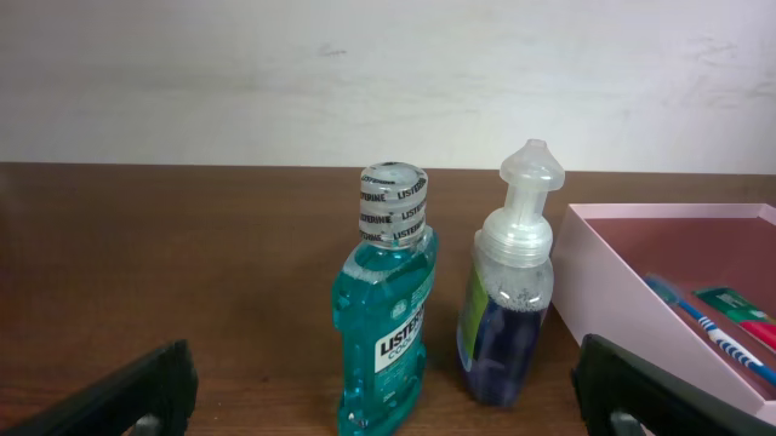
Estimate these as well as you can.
<question>Is the gripper's horizontal pixel coordinate smaller or larger than the toothbrush near 742,353's, when x is measured from the right edge of the camera image?
[A] larger
[B] smaller</question>
<answer>A</answer>
<question>If I want a cropped picture showing the toothpaste tube near 723,298 without the teal mouthwash bottle near 381,290, should I cut from the right or left side?
[A] left
[B] right</question>
<answer>A</answer>
<question>Facing the camera, which way do I nudge the toothpaste tube near 723,298 so it gets nearer the teal mouthwash bottle near 381,290, my left or right?
[A] right
[B] left</question>
<answer>A</answer>
<question>Is the horizontal gap from the toothbrush near 742,353 to the left edge bigger than half the image width?
[A] no
[B] yes</question>
<answer>B</answer>
